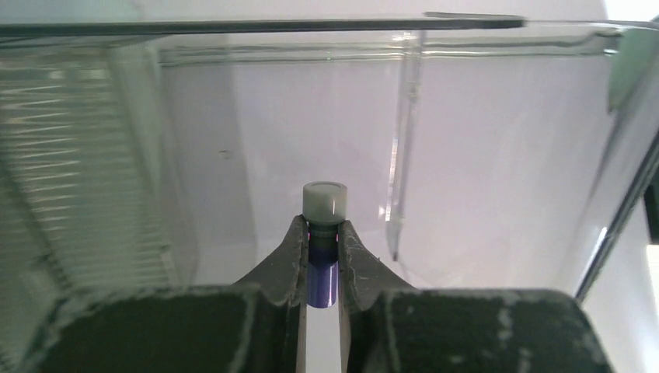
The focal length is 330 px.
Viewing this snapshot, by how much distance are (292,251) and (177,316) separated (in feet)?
0.23

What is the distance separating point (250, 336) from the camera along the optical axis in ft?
0.10

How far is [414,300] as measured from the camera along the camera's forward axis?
3.4 cm

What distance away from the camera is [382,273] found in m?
0.09

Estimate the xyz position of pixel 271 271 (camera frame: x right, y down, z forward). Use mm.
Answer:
(-16, 23, 90)

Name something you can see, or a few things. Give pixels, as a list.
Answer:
- clear bin [482,141]
- purple marker [321,277]

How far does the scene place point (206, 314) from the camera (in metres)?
0.03

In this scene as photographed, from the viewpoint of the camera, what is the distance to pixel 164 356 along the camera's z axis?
0.03m

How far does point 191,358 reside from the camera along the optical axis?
0.03 metres

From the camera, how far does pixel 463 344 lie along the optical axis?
0.102 feet

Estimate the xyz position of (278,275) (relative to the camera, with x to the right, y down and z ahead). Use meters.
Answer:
(-0.014, 0.023, 0.087)

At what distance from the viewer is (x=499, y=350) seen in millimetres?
31

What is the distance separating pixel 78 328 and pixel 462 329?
0.123ft
